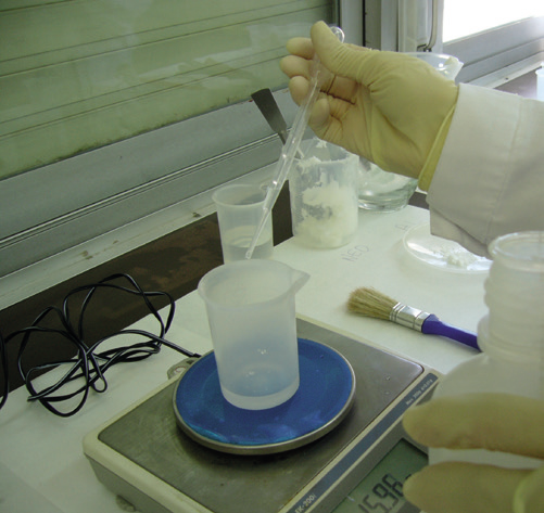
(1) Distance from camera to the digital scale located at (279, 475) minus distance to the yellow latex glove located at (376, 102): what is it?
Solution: -15.5 centimeters.
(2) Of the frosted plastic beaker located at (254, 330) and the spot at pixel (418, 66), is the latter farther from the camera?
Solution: Yes.
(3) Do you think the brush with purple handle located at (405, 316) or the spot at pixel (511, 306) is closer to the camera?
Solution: The spot at pixel (511, 306).
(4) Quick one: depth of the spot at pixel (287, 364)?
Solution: 50.6 centimeters.
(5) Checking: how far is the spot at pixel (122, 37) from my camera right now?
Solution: 74.6 centimeters.
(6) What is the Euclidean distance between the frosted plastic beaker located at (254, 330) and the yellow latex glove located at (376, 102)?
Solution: 22.0 centimeters.
